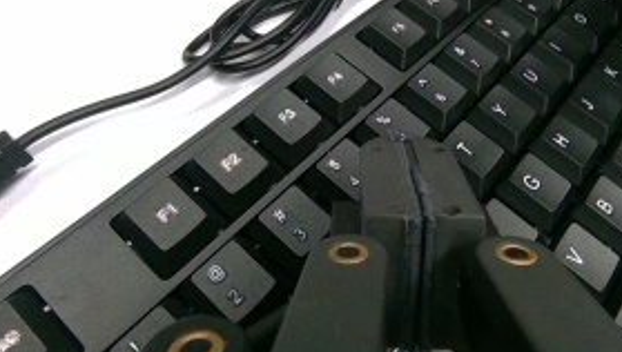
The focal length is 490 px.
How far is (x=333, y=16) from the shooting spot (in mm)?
177

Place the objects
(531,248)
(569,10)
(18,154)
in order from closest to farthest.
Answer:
(531,248) < (18,154) < (569,10)

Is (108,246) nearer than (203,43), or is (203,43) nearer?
(108,246)

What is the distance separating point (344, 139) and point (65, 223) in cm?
7.6

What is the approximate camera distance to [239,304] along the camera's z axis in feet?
0.341

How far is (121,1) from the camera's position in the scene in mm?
175

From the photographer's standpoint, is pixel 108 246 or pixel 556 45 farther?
pixel 556 45

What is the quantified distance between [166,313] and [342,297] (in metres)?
0.055

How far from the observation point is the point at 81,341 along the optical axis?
0.102 meters

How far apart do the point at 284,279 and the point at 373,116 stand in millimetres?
49

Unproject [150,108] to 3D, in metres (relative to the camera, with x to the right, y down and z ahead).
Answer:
(-0.048, -0.021, 0.152)

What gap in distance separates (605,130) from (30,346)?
151 mm

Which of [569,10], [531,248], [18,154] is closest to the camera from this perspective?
[531,248]

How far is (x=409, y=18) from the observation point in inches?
6.08

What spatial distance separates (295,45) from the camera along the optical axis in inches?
6.57

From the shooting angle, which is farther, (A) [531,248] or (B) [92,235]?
(B) [92,235]

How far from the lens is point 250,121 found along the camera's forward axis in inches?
5.02

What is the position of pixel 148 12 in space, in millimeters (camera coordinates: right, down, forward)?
(-57, -58, 173)

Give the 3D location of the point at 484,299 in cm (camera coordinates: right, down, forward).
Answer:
(2.4, 1.7, 6.6)

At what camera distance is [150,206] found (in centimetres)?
11.3

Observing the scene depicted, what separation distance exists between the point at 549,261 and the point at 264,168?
0.071 metres

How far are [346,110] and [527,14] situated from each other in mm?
77

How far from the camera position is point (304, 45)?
0.550ft
